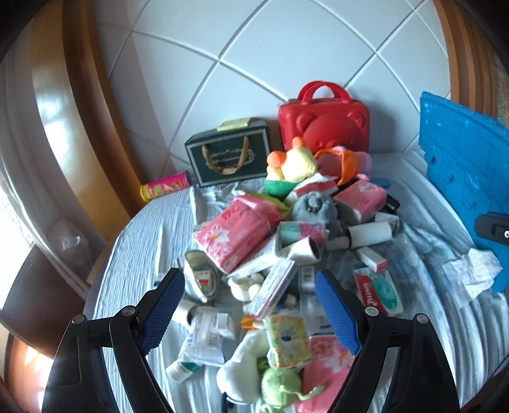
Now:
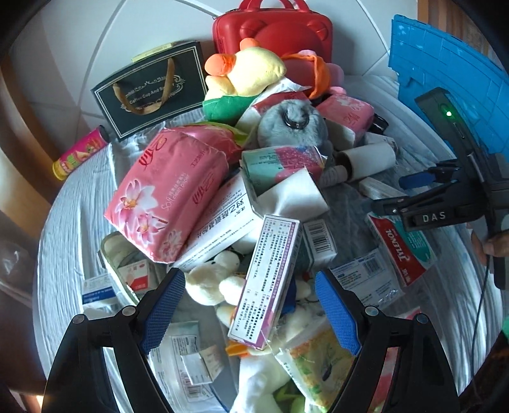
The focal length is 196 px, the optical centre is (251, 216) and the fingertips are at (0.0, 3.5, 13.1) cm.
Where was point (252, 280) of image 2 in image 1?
[264, 285]
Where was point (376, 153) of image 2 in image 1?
[374, 230]
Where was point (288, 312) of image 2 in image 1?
[279, 308]
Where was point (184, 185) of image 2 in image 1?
[244, 234]
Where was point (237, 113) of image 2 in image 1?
[285, 192]
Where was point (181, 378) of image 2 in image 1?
[208, 334]
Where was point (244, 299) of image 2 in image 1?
[258, 294]
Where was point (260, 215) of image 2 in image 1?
[278, 257]
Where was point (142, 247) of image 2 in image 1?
[215, 260]
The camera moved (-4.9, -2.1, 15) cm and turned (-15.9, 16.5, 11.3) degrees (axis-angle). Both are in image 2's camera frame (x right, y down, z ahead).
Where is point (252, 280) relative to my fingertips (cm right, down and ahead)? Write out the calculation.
Match in image 1: (264, 285)
Lens distortion: small
Without the rotation = (264, 285) rotated by (15.9, -16.5, -11.3) degrees = (215, 230)
Disparity in y = 230 − 280 = -50 px
Pixels from centre = 230 − 216 = 14 px
Depth = (focal length × move down − pixels from centre × move ahead) / disparity = (196 × (-2.1) − 14 × 15) / (-50) = (-411.6 − 210) / (-50) = -621.6 / (-50) = 12.4 cm
Right of the camera ≈ 0.1 cm
Down from the camera ≈ 4.2 cm
From the fingertips = (right, down, depth) − fingertips = (0.1, 4.2, 12.4) − (0.0, 3.5, 13.1) = (0.1, 0.7, -0.7) cm
Between the fingers? yes
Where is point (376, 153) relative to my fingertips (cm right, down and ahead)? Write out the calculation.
Match in image 1: (374, 230)
Lens distortion: noticeable, but triangulation still works here
Without the rotation = (374, 230) rotated by (15.9, -16.5, -11.3) degrees = (304, 159)
Disparity in x = 304 − 376 = -72 px
Pixels from centre = 304 − 251 = 53 px
Depth = (focal length × move right − pixels from centre × move ahead) / disparity = (196 × (-4.9) − 53 × 15) / (-72) = (-960.4 − 795) / (-72) = -1755.4 / (-72) = 24.4 cm
Right of the camera ≈ 19.3 cm
Down from the camera ≈ -9.8 cm
From the fingertips = (right, down, depth) − fingertips = (19.3, -9.8, 24.4) − (0.0, 3.5, 13.1) = (19.3, -13.3, 11.3) cm
Between the fingers? no
